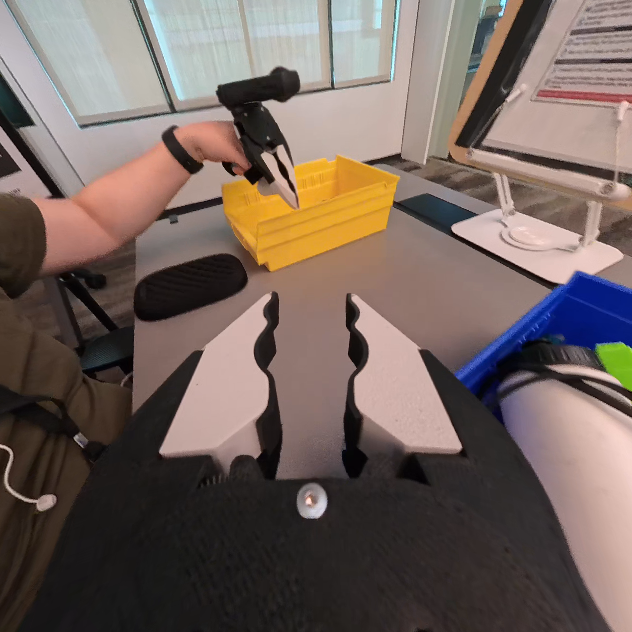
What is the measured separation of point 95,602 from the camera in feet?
0.128

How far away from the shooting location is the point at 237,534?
0.151 feet

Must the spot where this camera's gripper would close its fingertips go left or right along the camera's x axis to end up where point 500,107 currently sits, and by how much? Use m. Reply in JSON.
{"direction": "right", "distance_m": 0.277}

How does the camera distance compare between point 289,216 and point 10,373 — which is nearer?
point 10,373

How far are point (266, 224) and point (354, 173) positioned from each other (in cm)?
29.3

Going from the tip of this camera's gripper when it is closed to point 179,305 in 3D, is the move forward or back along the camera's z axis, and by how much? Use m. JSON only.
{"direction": "forward", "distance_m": 0.261}

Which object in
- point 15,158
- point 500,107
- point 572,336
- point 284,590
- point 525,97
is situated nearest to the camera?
point 284,590

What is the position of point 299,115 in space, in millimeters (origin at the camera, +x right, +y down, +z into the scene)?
(-168, -1989, 2629)

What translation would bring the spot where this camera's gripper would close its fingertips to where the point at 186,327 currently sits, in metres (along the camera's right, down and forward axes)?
(-0.193, 0.030, 0.247)

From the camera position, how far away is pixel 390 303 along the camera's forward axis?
0.398 metres

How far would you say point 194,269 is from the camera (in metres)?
0.478

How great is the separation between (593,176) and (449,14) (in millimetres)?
3296

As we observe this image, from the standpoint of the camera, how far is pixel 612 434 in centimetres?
15.4

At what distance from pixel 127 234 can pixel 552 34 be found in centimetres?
68.0

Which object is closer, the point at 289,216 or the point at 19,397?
the point at 19,397

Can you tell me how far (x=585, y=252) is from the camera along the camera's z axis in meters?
0.438

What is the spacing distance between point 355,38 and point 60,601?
3.678 meters

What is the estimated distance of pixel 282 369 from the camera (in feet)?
1.083

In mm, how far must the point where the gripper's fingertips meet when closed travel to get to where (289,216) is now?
302

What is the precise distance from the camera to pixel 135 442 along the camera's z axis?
0.064m

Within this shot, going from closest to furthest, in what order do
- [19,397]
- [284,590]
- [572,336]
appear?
[284,590] < [19,397] < [572,336]

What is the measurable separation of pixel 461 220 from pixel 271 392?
0.621m

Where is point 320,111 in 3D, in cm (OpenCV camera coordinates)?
(4.9, -208.2, 269.5)

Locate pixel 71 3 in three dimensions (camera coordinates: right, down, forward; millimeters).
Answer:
(-1592, -2041, 1730)

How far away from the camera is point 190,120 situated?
7.493 feet

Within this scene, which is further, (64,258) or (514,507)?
(64,258)

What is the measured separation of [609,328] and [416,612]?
34.5 cm
